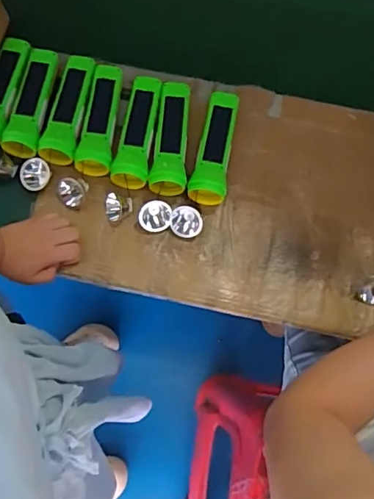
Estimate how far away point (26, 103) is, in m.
0.701
